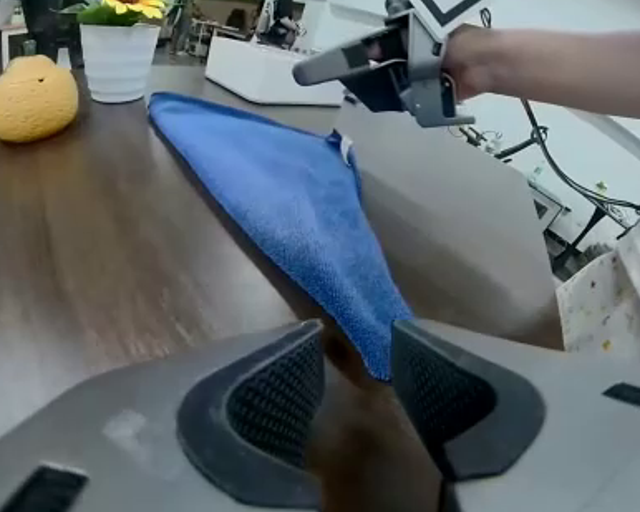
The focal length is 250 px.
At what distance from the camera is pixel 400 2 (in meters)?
0.142

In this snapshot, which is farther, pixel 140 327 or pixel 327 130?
pixel 327 130

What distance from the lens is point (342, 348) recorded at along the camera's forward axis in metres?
0.133

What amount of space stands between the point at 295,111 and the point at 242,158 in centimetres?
24.7

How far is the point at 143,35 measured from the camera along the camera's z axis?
0.656ft

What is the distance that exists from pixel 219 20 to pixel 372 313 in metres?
5.611

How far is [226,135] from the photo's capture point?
234 mm

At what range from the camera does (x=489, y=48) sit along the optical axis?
0.135m

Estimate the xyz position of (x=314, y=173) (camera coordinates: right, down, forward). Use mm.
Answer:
(-6, -75, 219)

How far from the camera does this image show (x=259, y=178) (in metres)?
0.195

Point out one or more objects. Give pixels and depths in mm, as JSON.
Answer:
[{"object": "towel", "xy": [276, 191], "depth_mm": 187}]

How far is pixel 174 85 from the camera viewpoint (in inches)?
13.69

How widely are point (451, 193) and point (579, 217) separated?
9.683 feet

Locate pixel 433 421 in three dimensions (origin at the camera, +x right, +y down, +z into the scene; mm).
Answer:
(41, 67, 87)

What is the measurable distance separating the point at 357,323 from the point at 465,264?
0.124m

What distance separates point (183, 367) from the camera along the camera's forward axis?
0.079 metres

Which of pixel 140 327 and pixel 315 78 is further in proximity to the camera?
pixel 315 78

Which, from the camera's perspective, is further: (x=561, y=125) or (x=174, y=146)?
(x=561, y=125)
